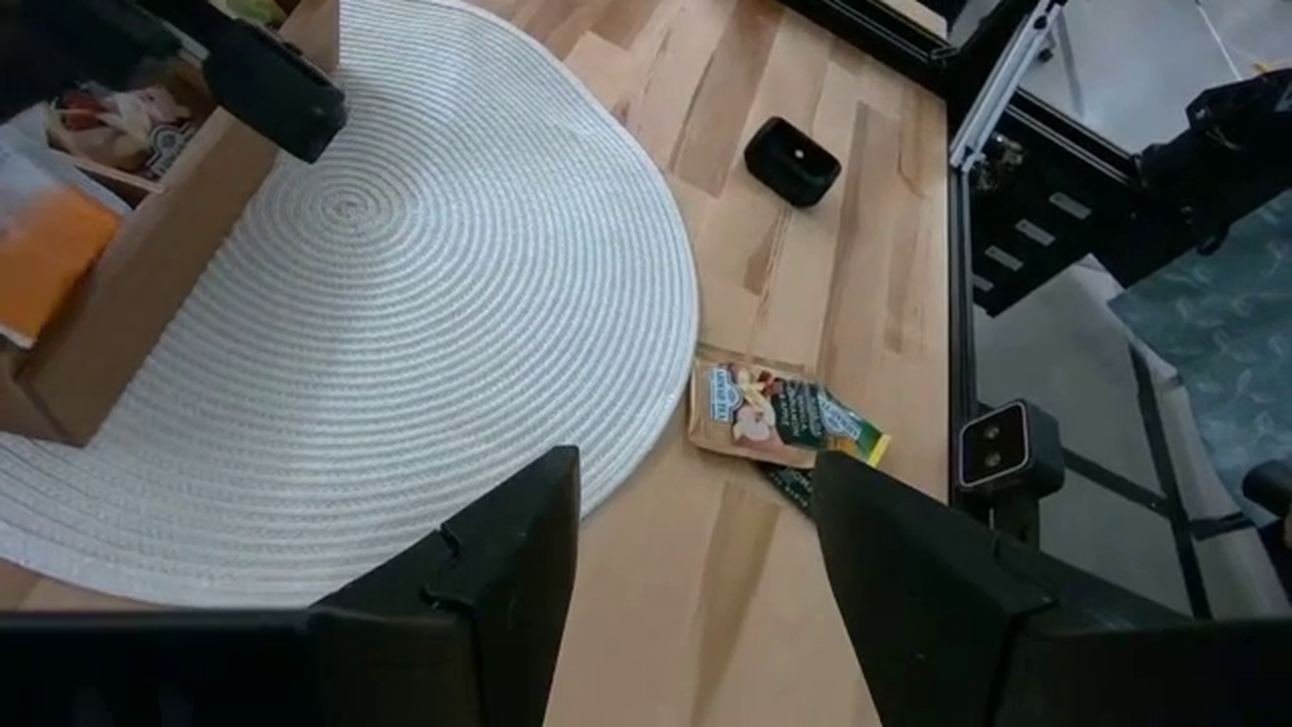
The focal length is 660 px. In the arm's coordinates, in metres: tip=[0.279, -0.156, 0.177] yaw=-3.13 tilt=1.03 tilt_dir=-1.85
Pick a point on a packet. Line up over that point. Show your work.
Packet: at (770, 417)
Spot straight below the gripper: (478, 669)
Gap right in the picture ≈ 0.125 m
Gap up in the picture ≈ 0.127 m
Picture right, in the arm's axes = (cos(yaw), sin(yaw)) = (cos(-3.13), sin(-3.13)) = (-1.000, -0.012)
Picture up, in the arm's axes = (-sin(yaw), cos(yaw)) = (0.012, -1.000)
Move = gap right × picture right + gap up × picture up = 0.125 × (-1.000, -0.012) + 0.127 × (0.012, -1.000) = (-0.123, -0.129) m
Target = tip + move = (0.279, -0.156) + (-0.123, -0.129) = (0.156, -0.285) m
Length of the move = √((-0.123)² + (-0.129)²) = 0.178 m
Already lined up (within 0.02 m)? 0.178 ≥ 0.02, so no
